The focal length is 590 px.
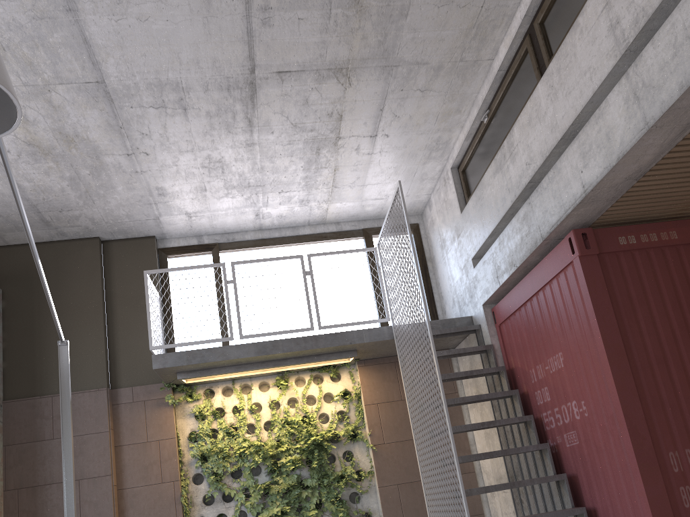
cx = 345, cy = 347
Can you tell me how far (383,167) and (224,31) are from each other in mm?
2736

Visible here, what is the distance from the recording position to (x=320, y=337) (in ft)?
21.9

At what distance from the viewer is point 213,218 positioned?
24.7 ft

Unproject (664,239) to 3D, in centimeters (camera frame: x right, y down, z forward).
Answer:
(262, -88, 485)

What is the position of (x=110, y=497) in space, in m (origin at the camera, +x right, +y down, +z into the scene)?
(-2.65, 1.69, 6.66)

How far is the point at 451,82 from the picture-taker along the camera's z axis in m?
5.75

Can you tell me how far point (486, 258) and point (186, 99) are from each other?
336 centimetres

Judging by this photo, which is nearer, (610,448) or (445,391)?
(610,448)

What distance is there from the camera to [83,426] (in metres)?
6.84

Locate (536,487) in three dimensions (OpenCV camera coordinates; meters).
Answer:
(1.88, 1.38, 5.82)

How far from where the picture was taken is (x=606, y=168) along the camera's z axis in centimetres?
406

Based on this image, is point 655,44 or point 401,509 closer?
point 655,44

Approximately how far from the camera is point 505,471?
21.4 feet

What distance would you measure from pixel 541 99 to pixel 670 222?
58.0 inches

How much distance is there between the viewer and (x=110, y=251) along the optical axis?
760 centimetres

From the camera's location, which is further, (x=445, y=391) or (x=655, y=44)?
(x=445, y=391)

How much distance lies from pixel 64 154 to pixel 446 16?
3.84 meters

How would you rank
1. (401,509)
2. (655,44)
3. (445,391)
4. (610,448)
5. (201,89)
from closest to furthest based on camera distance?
(655,44), (610,448), (201,89), (401,509), (445,391)

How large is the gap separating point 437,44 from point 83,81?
10.1ft

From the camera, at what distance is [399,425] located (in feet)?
24.0

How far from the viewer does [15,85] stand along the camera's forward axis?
4.91m

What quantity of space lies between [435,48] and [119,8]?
264cm

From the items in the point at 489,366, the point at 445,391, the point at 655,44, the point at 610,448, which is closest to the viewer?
the point at 655,44
